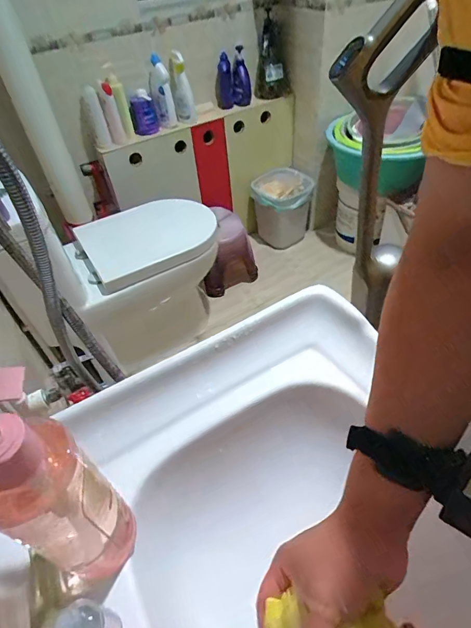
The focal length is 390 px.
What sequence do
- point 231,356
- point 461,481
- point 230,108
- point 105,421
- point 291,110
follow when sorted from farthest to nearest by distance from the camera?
point 291,110 > point 230,108 > point 231,356 > point 105,421 > point 461,481

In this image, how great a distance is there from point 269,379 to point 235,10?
1.456 meters

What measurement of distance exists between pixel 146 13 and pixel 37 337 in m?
1.144

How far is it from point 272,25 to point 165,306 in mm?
1046

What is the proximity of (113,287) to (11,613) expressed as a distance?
3.099ft

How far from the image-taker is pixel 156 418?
1.431ft

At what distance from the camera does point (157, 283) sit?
1.276m

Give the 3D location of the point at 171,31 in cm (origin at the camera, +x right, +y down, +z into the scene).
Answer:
(-21.5, -94.5, 129.1)

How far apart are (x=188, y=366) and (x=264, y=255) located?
1.540 meters

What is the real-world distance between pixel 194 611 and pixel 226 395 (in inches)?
8.70

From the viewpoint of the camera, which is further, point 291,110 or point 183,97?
point 291,110

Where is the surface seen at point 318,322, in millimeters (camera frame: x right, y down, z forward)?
(106, 10, 490)

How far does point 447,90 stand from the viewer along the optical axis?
0.824 feet

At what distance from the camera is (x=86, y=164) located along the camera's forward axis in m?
1.405

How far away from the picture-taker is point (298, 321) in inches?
19.39

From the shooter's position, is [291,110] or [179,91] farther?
[291,110]

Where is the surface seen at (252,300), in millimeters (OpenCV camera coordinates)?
(81, -62, 1801)

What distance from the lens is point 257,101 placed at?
160.2cm

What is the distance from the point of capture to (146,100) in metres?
1.340

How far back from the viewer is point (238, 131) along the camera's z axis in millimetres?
1625

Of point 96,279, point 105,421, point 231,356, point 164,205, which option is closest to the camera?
point 105,421

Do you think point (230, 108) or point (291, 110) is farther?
point (291, 110)

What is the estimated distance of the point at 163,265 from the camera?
1.222m
